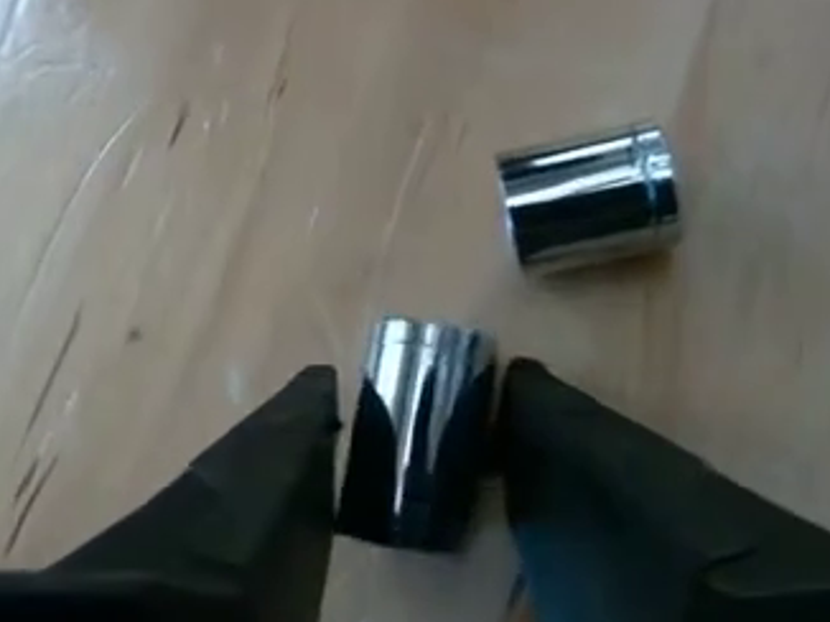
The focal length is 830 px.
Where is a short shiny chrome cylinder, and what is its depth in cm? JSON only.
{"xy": [413, 429], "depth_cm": 8.4}
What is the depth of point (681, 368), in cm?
8.8
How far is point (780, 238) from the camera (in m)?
0.087
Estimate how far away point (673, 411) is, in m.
0.087
